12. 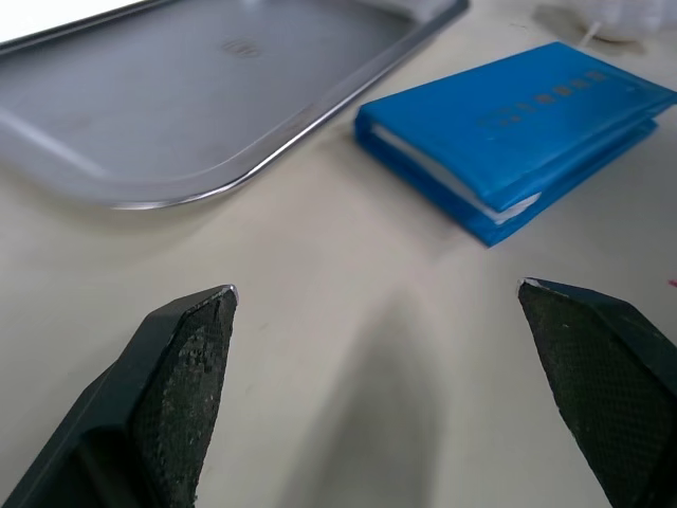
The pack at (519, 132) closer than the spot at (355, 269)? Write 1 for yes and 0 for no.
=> 0
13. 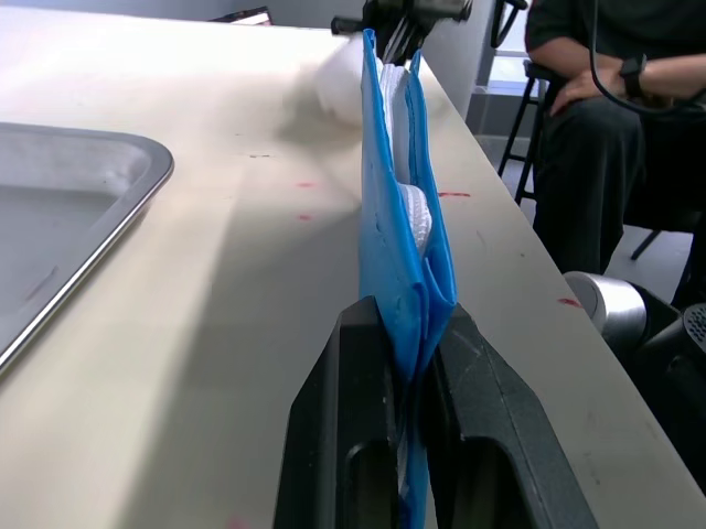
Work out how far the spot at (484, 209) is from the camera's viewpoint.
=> 25 centimeters.
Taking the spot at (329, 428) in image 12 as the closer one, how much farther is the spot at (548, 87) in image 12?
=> 11 centimeters.
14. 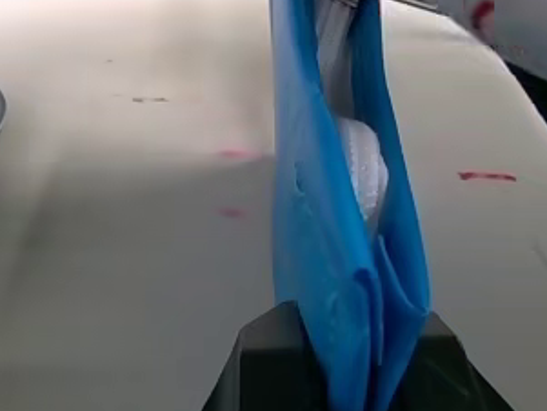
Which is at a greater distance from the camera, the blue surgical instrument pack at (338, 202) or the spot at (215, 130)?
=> The spot at (215, 130).
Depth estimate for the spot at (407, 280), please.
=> 7 centimeters.
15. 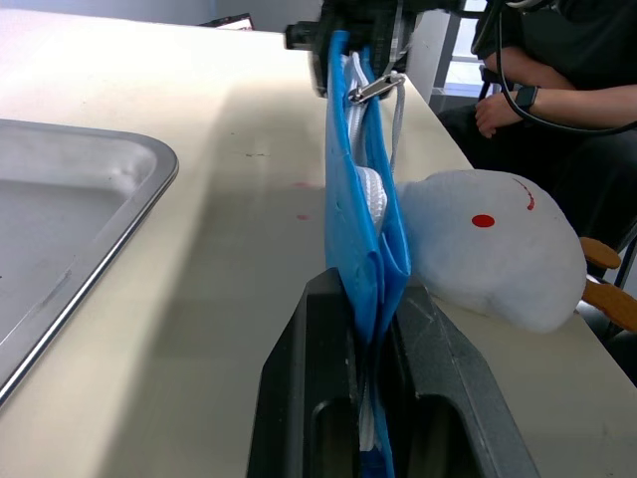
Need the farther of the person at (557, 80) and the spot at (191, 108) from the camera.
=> The person at (557, 80).
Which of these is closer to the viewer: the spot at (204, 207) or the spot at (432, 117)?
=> The spot at (204, 207).
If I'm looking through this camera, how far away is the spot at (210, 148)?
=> 29 centimeters.
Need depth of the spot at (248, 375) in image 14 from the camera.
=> 7 centimeters.
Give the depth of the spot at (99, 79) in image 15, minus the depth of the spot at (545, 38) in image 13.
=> -51 centimeters.
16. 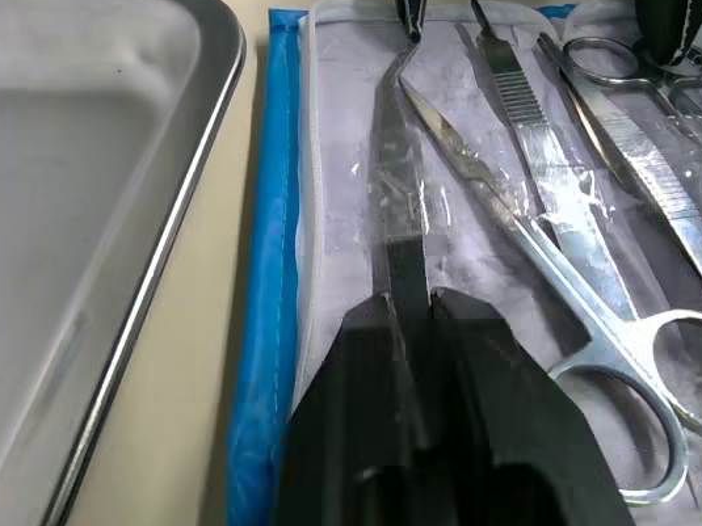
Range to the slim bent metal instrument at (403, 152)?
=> 13 centimeters.
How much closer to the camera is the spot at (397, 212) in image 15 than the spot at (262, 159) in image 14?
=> 16 centimeters.
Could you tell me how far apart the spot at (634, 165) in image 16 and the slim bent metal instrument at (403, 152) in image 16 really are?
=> 6 centimeters.
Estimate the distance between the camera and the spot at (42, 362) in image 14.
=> 16 centimeters.
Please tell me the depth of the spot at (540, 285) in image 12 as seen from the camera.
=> 9 centimeters.
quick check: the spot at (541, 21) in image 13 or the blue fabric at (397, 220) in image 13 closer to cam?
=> The blue fabric at (397, 220) in image 13.
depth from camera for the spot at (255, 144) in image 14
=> 25 centimeters.
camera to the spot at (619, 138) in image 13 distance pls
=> 80 centimeters.
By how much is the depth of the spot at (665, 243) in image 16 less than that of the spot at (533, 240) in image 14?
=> 10 centimeters.
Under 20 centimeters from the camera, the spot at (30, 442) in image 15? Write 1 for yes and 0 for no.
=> 1
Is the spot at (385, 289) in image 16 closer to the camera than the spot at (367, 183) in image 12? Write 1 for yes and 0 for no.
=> 1
